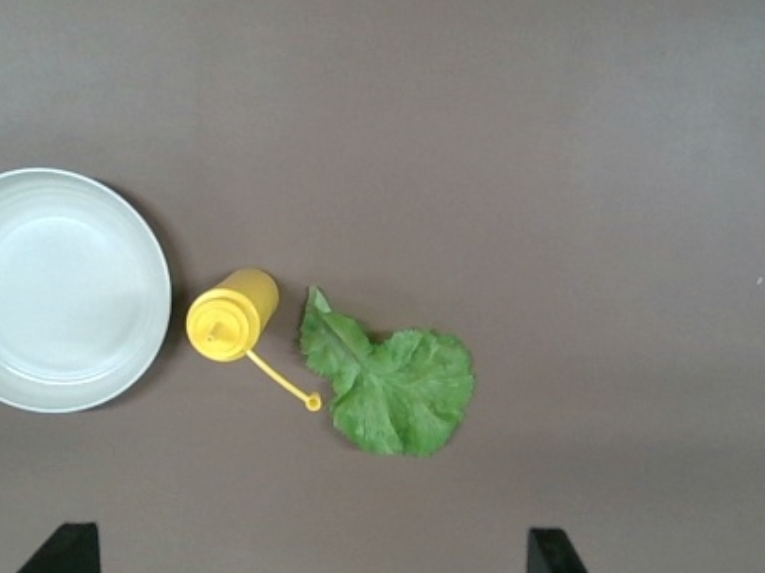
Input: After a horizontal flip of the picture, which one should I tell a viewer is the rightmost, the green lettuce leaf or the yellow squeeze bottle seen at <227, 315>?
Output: the yellow squeeze bottle
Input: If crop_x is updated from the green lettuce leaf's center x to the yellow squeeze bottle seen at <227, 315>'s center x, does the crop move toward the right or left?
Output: left
